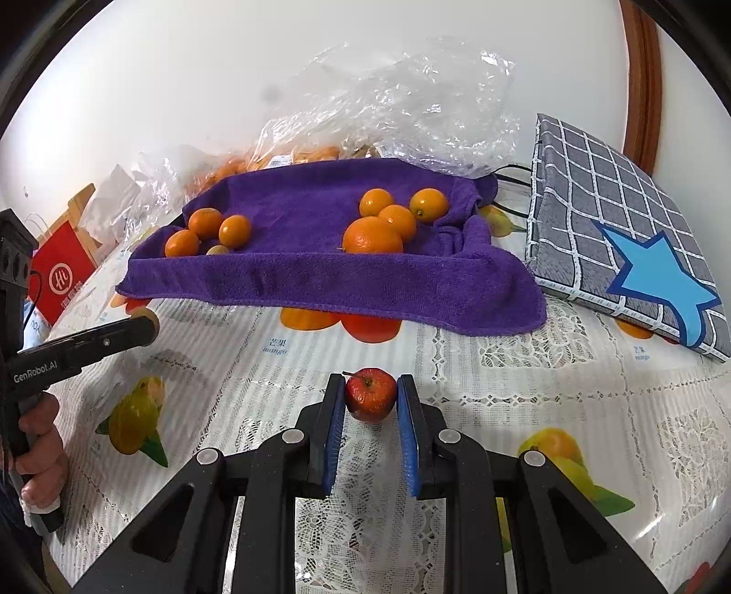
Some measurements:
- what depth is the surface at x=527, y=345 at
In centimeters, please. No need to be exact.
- 15cm
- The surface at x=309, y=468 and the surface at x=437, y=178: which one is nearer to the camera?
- the surface at x=309, y=468
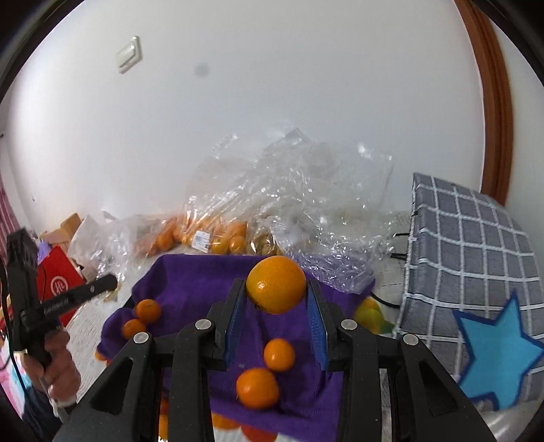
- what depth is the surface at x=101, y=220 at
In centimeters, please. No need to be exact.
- 65cm
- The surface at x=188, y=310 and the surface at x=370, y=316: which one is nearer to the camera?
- the surface at x=370, y=316
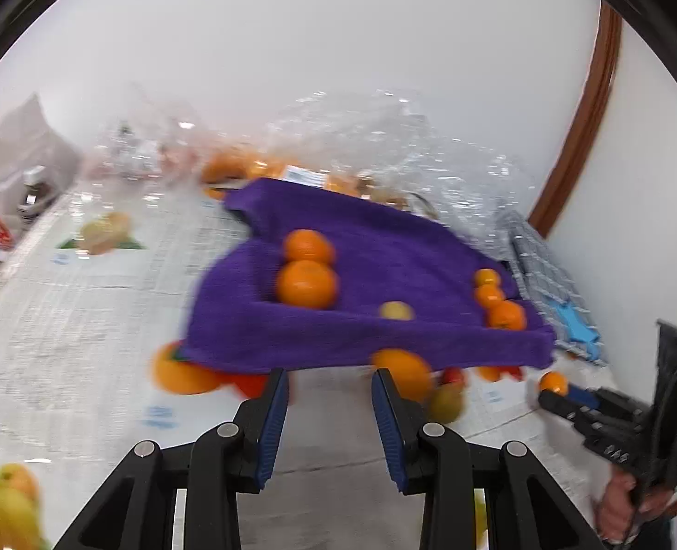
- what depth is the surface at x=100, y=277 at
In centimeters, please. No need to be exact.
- 16cm
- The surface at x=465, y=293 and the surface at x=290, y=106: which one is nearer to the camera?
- the surface at x=465, y=293
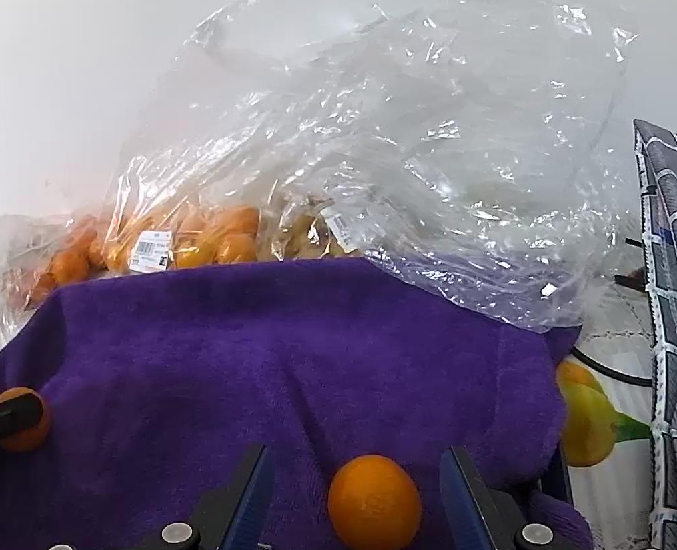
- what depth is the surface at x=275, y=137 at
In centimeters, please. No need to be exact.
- 33cm
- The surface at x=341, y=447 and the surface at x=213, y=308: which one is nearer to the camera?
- the surface at x=341, y=447
